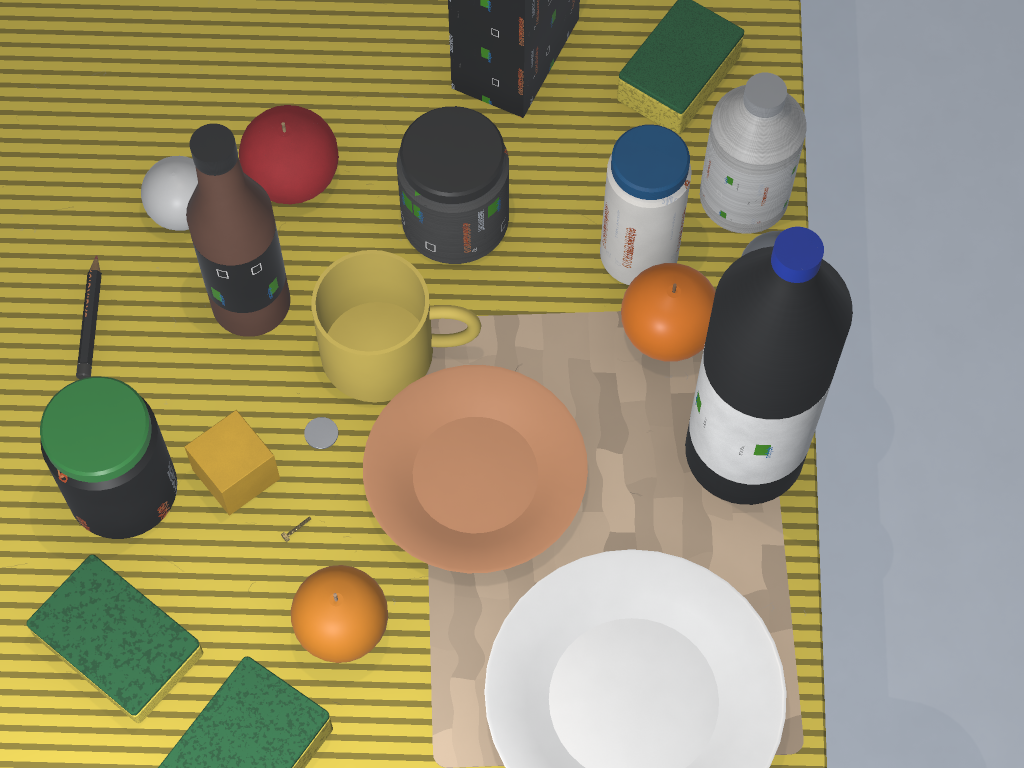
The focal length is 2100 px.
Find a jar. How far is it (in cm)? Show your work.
Location: (644, 201)
Edges: (604, 201), (685, 208)
Span in the image = √((685 - 604)² + (208 - 201)²) = 81 px
Real span ≈ 5.9 cm
Distance = focal length × real span / span in the image = 2100 × 5.9 / 81 = 153.0 cm
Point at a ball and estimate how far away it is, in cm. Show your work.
Location: (169, 191)
Edges: (161, 225), (175, 156)
Span in the image = √((175 - 161)² + (225 - 156)²) = 70 px
Real span ≈ 5.3 cm
Distance = focal length × real span / span in the image = 2100 × 5.3 / 70 = 159.0 cm
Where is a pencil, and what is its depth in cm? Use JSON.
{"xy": [89, 321], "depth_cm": 157.2}
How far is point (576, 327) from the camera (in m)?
1.582
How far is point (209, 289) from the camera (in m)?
1.531
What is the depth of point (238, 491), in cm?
149.6
